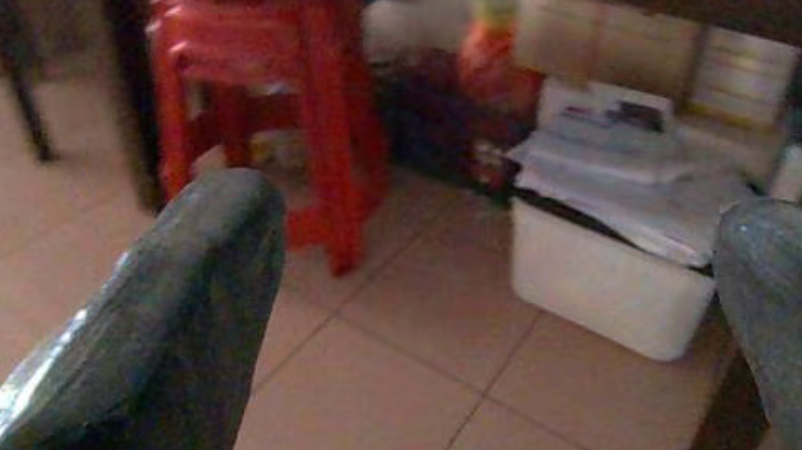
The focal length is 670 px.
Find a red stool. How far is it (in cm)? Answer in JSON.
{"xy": [259, 65], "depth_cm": 93.0}
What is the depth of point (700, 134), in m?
1.051
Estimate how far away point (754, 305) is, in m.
0.089
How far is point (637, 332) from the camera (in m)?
1.025
